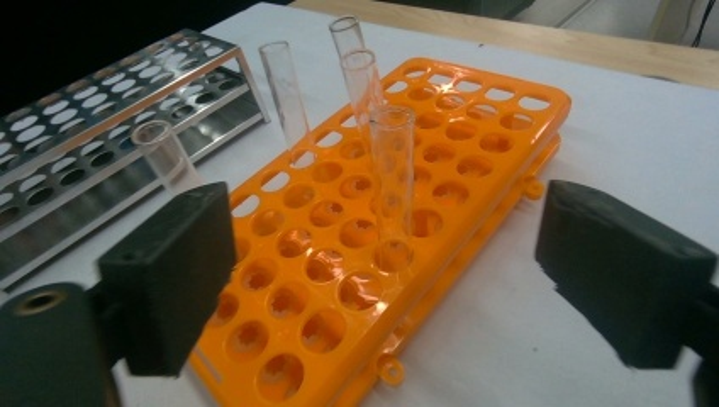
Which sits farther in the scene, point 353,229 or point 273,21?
point 273,21

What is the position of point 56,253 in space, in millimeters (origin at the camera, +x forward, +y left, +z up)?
(268, 222, -37)

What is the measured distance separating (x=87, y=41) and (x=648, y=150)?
0.690 metres

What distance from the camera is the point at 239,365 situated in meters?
0.144

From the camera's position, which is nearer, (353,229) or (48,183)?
(353,229)

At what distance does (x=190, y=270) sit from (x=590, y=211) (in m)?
0.084

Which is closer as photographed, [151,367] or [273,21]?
[151,367]

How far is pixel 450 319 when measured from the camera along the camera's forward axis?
0.627 feet

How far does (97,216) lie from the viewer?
27.7 cm

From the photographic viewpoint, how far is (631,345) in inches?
2.75

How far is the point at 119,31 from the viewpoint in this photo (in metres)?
0.553

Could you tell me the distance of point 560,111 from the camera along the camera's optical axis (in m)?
0.211

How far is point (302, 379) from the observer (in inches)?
5.35

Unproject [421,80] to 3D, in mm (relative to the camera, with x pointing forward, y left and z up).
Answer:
(260, -44, 87)

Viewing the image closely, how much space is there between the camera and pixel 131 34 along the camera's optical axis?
0.567 metres

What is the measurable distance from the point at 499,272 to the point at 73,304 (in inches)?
7.55

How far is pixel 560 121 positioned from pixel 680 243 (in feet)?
0.559

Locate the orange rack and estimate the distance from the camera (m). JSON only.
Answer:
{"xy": [475, 128], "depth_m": 0.214}
